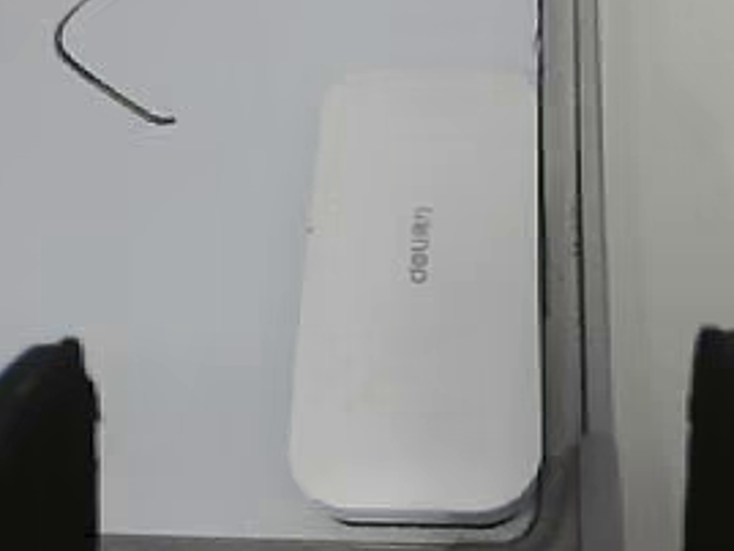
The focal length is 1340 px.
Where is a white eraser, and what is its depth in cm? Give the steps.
Position in the image: (418, 369)
Endpoints: (304, 298), (538, 298)
Size in the image = 538 - 304 = 234 px
Actual size ≈ 6.4 cm
Distance from the camera = focal length · actual size / size in the image = 1340 · 6.4 / 234 = 36.6 cm
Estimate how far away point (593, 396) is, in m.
0.352
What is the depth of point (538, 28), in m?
0.418
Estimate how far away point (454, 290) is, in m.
0.363
